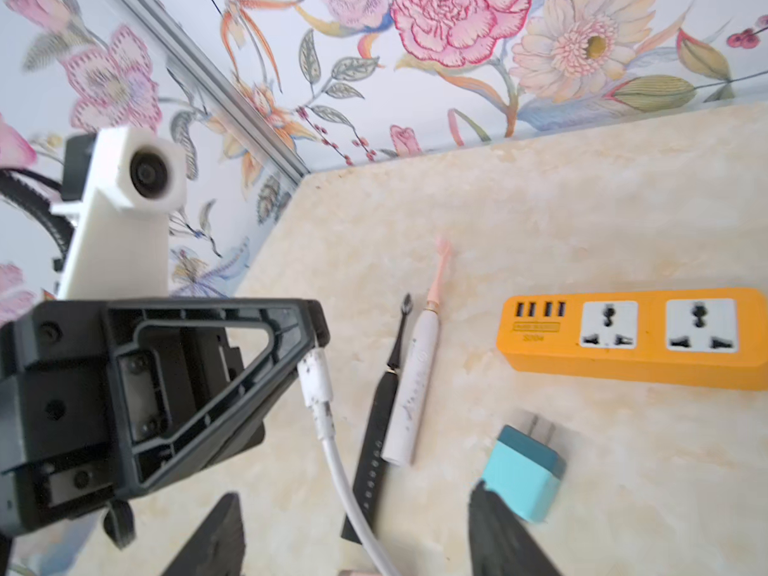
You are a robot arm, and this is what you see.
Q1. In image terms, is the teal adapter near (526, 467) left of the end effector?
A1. No.

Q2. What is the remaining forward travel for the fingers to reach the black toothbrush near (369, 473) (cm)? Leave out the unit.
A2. 18.8

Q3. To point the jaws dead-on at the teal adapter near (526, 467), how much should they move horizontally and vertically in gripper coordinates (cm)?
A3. right by 10.8, down by 13.8

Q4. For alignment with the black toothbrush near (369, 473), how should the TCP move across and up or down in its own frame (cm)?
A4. right by 0.8, down by 20.5

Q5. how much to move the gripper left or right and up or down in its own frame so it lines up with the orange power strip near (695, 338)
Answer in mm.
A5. right by 203, down by 57

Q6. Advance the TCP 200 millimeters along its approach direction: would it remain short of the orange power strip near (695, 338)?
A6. No.

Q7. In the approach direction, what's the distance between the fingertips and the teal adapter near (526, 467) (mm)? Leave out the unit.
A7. 136

